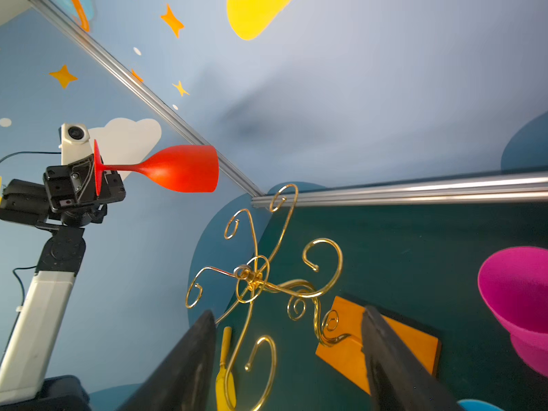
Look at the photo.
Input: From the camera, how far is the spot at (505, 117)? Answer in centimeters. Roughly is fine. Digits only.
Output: 33
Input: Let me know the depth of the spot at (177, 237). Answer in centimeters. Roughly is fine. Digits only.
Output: 85
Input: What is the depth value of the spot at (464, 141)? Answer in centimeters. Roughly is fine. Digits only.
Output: 39
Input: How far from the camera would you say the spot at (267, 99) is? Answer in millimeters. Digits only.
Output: 547
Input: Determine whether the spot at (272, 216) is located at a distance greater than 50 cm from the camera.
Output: yes
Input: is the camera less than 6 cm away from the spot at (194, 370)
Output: no
